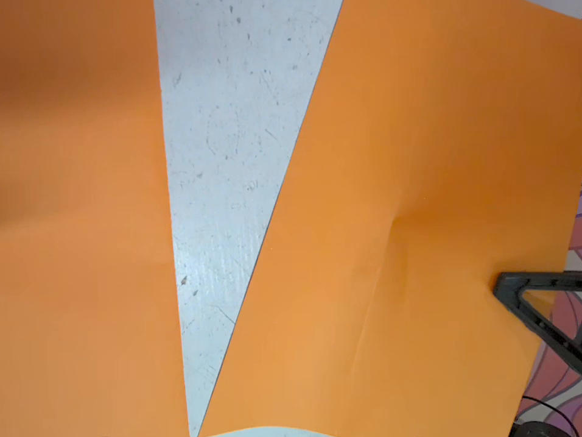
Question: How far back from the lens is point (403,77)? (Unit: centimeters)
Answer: Looks like 25.7 cm.

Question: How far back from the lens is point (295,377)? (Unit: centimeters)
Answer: Looks like 26.2 cm.

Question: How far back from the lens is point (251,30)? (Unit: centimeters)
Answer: Looks like 17.0 cm.

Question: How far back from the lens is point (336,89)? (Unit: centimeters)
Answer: Looks like 21.8 cm.

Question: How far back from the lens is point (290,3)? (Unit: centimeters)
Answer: Looks like 18.1 cm.

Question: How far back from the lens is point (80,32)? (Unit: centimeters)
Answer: Looks like 12.3 cm.

